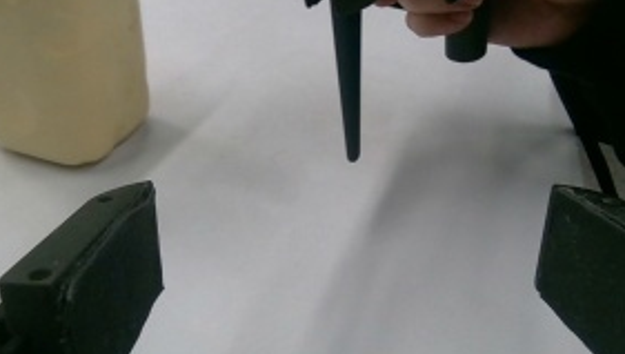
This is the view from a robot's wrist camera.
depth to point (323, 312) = 229 mm
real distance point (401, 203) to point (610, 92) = 142 mm
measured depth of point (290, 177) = 306 mm
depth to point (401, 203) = 297 mm
